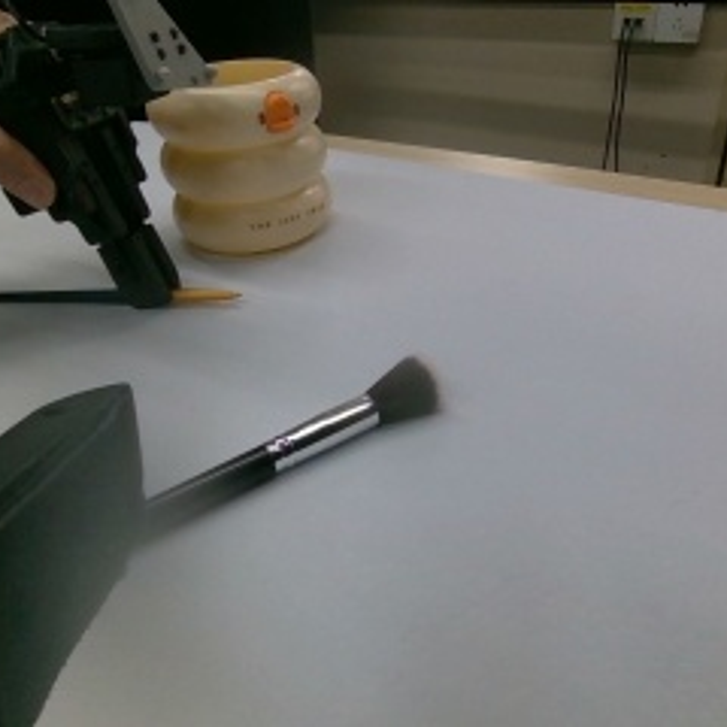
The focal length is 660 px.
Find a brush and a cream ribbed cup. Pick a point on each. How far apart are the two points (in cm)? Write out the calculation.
Brush: at (401, 398), depth: about 26.4 cm
Cream ribbed cup: at (246, 149), depth: about 36.9 cm
Offset in the image plane: about 15.9 cm
Depth offset = 36.9 - 26.4 = 10.5 cm
Total distance = sqrt(offset in the image plane^2 + depth offset^2) = sqrt(15.9^2 + 10.5^2) = 19.1 cm
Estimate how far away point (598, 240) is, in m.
0.396
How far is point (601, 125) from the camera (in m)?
1.483
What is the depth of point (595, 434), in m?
0.254
